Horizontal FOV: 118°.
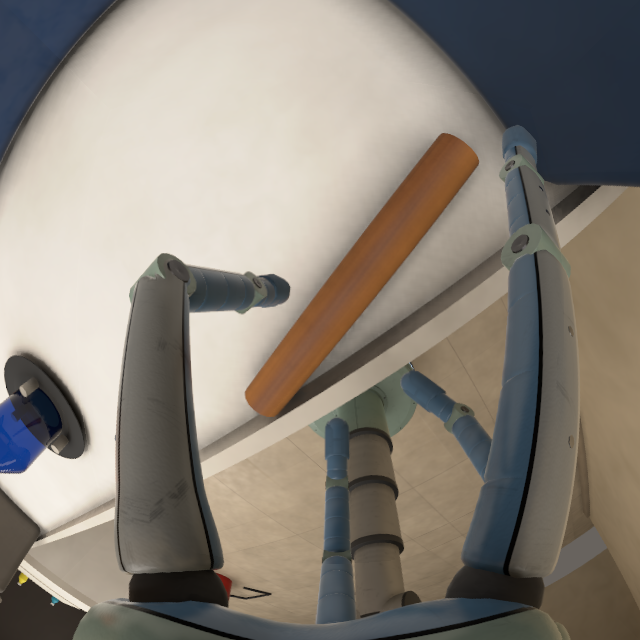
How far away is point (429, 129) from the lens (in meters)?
0.199

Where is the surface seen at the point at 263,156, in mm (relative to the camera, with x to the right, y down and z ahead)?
(-43, -124, 212)

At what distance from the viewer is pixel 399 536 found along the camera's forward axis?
540 mm

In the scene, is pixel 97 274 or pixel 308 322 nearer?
pixel 308 322

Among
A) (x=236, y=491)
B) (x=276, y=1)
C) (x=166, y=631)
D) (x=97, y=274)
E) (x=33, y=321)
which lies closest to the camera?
(x=166, y=631)

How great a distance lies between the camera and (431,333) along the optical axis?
0.738 feet

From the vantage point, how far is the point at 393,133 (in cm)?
20.2

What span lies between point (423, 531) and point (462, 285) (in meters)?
2.280

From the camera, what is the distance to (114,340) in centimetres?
27.2

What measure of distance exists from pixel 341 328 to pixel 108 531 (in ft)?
6.692

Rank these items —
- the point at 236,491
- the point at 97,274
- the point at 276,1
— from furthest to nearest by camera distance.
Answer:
1. the point at 236,491
2. the point at 97,274
3. the point at 276,1

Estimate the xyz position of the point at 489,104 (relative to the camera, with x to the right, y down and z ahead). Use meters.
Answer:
(0.129, -0.164, 0.172)

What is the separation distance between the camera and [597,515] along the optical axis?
5.002ft

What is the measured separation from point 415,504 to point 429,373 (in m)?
0.990

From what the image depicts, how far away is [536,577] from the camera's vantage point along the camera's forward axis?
24 millimetres

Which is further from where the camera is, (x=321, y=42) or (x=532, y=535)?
(x=321, y=42)

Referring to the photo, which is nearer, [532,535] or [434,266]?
[532,535]

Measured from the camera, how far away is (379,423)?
870mm

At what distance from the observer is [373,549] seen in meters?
0.505

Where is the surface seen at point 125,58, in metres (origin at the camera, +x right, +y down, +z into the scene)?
(-0.180, -0.241, 0.173)

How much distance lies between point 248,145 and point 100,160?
0.148m

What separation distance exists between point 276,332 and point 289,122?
0.171 metres

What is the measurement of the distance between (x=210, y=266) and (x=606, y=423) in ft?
5.643
